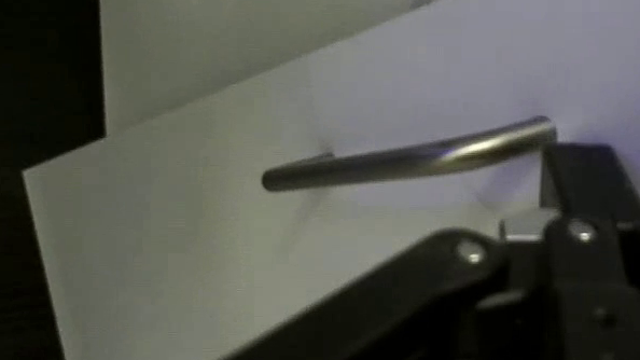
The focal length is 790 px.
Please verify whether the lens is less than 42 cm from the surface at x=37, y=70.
No
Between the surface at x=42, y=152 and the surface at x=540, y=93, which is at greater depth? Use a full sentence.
Comparing the surface at x=42, y=152 with the surface at x=540, y=93, the object at greater depth is the surface at x=42, y=152.
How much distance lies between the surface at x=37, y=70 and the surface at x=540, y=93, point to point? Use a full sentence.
Between the surface at x=37, y=70 and the surface at x=540, y=93, the distance is 83.2 cm.
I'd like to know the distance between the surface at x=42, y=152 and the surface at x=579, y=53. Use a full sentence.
The surface at x=42, y=152 and the surface at x=579, y=53 are 82.8 cm apart.
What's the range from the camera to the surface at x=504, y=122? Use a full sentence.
Relative to the camera, the surface at x=504, y=122 sits at a depth of 18.5 cm.
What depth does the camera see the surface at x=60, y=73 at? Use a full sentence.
Relative to the camera, the surface at x=60, y=73 sits at a depth of 93.1 cm.
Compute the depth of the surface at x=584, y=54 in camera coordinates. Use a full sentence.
Looking through the camera, the surface at x=584, y=54 is about 16.4 cm away.
